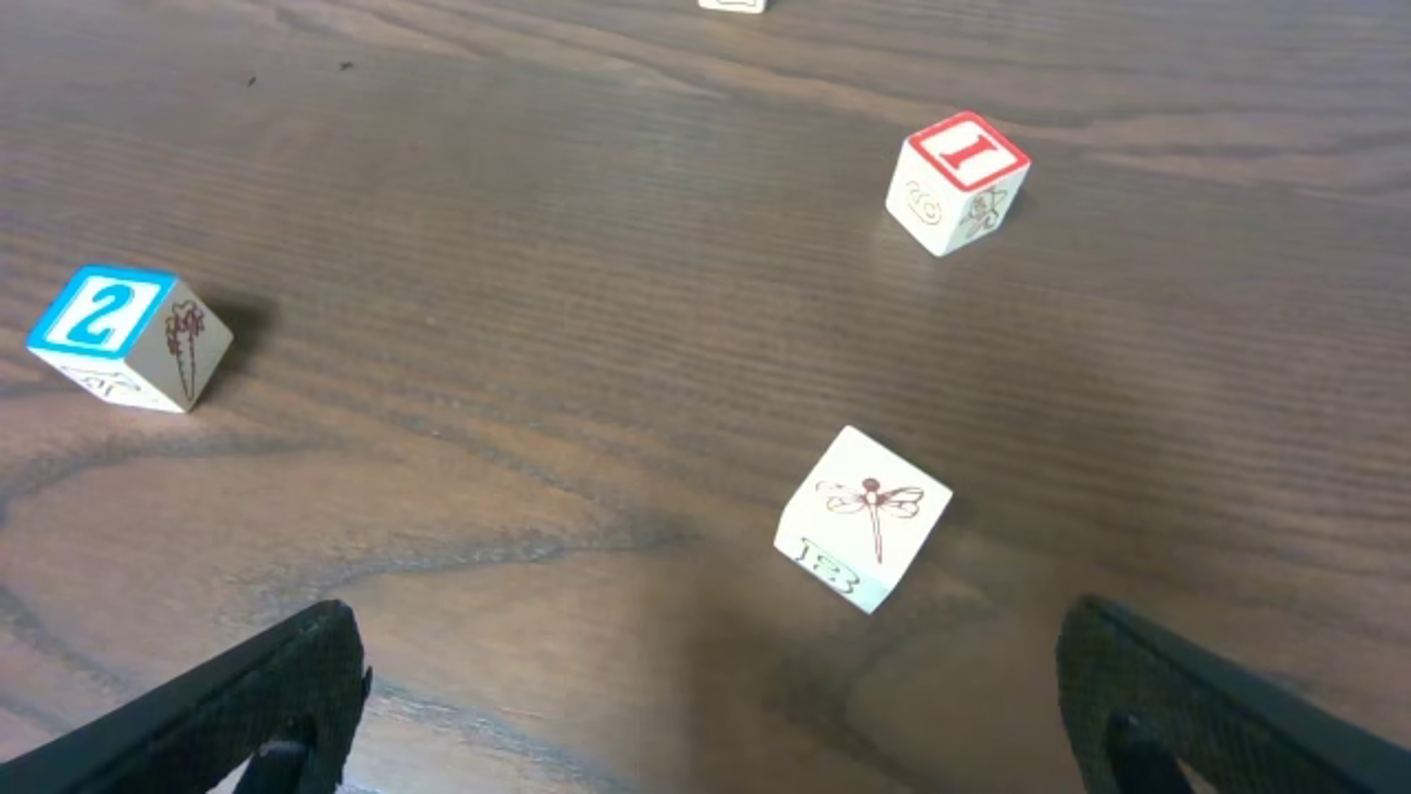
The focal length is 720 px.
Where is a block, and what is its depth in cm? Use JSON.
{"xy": [128, 334], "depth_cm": 19.3}
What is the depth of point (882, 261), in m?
0.24
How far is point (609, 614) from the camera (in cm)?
18.6
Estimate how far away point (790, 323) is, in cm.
23.2
